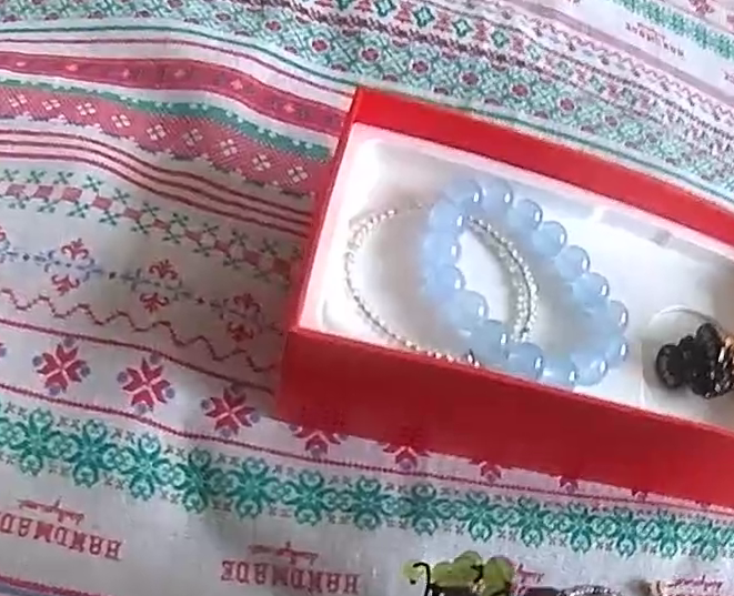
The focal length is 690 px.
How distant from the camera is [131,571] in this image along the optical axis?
0.172 metres

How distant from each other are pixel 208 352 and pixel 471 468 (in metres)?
0.093

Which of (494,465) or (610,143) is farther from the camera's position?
(610,143)

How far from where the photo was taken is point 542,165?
22.7 centimetres

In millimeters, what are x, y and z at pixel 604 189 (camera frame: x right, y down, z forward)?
(81, -40, 229)

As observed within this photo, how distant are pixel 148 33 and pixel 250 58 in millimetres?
45

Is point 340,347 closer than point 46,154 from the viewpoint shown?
Yes

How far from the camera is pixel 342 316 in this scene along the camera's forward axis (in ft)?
0.611

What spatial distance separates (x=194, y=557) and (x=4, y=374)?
0.080m

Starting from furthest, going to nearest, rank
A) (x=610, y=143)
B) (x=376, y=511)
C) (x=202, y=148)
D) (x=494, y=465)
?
(x=610, y=143) → (x=202, y=148) → (x=494, y=465) → (x=376, y=511)

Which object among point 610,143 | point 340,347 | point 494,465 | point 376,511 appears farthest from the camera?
point 610,143

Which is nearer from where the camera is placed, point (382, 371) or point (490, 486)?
point (382, 371)

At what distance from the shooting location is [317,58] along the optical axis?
0.279m

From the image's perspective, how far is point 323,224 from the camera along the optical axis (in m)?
0.188

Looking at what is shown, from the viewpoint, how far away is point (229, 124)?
0.252 meters

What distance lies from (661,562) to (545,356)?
86 millimetres

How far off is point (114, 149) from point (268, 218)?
6.3 cm

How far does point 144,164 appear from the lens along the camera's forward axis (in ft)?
0.779

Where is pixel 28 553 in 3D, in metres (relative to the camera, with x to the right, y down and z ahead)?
(-0.097, 0.064, 0.164)

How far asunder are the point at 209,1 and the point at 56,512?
212mm

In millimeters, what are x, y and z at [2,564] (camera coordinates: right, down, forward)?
(-104, 66, 159)

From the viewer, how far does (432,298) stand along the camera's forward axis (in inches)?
7.79

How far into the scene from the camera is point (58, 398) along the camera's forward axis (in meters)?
0.188
